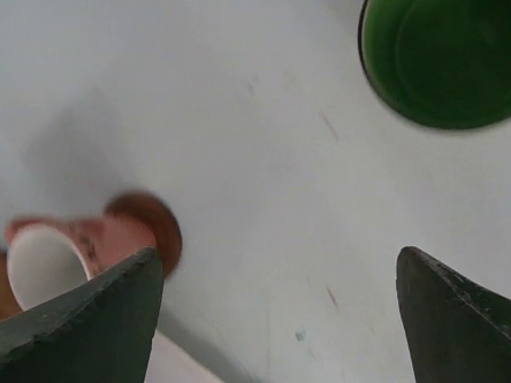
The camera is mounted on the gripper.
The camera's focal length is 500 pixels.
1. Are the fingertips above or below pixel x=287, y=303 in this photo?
Above.
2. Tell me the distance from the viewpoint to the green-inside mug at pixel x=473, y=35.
33.0 cm.
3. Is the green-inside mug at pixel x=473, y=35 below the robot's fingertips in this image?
No.
